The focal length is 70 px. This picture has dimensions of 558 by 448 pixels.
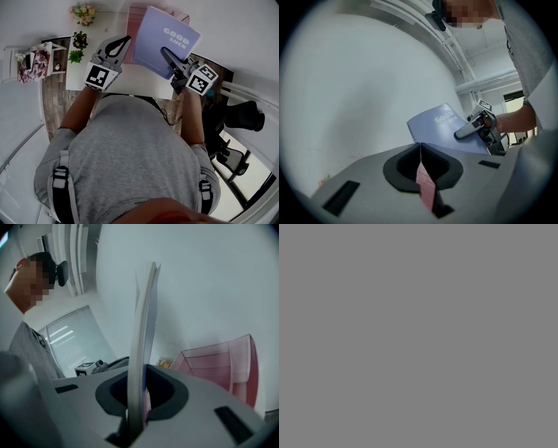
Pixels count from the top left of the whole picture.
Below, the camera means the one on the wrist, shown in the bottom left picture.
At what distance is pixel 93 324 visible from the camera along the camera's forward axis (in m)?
1.22

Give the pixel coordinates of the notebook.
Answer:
[146,319]

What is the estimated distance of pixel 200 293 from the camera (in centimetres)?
20.5

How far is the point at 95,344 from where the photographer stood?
3.925 ft

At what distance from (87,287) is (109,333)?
3.677ft

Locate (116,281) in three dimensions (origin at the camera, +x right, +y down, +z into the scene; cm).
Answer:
(-22.1, -50.0, 56.4)

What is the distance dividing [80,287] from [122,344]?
1304mm

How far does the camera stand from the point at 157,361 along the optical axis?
0.73m

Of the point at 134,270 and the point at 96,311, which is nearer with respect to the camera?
the point at 134,270

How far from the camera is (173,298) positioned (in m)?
0.31

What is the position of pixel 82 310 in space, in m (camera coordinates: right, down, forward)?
(-1.088, -0.466, 1.148)

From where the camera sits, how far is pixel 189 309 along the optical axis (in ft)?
0.93

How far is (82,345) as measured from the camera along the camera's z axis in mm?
1104

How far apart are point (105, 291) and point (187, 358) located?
3.710ft

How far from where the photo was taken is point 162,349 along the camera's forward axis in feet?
1.87

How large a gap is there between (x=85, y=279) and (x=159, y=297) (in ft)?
5.85

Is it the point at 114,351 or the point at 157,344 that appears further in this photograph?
the point at 114,351

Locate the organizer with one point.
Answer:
(219, 362)

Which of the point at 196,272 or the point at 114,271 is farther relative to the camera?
the point at 114,271
